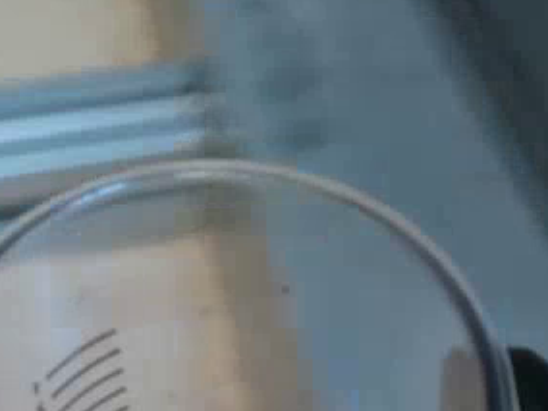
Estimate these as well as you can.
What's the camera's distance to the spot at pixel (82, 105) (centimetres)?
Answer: approximately 26.3 centimetres
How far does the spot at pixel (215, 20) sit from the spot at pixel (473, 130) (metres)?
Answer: approximately 0.061 metres
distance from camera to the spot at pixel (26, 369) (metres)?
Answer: approximately 0.123 metres
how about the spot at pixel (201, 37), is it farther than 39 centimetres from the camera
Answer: no
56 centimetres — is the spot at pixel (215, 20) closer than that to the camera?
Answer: yes
